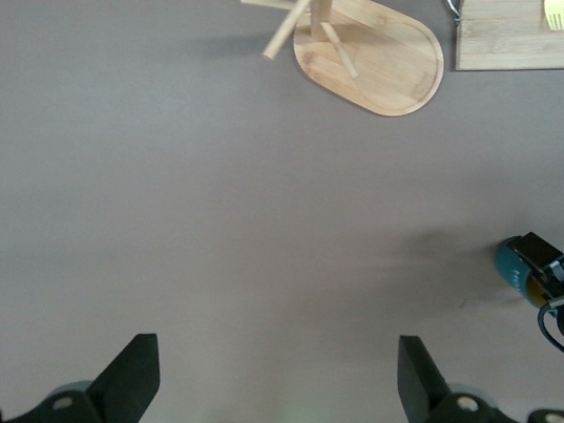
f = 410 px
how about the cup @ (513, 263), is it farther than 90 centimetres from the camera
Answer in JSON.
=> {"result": false}
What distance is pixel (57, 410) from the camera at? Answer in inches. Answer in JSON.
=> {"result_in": 4.1}
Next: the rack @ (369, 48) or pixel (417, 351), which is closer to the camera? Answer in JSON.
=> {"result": "pixel (417, 351)"}
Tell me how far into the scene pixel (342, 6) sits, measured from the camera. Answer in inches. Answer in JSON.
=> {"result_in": 21.8}
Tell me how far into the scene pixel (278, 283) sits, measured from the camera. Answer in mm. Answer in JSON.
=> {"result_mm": 655}
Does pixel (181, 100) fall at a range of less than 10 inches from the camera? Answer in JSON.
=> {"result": false}
